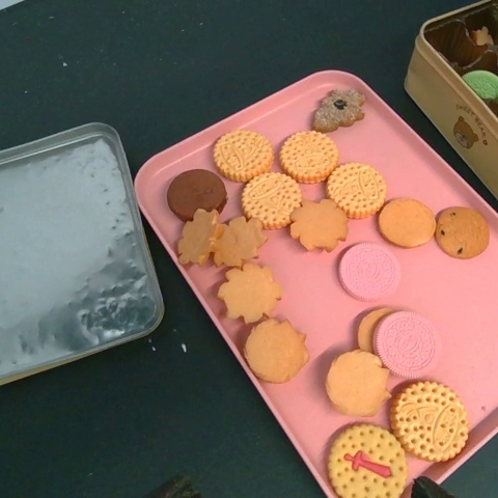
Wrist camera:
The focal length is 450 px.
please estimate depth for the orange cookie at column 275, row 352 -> From the viewpoint of this photo, the orange cookie at column 275, row 352 is 28.9cm away.
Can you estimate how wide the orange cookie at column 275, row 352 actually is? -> The orange cookie at column 275, row 352 has a width of 4.0cm.
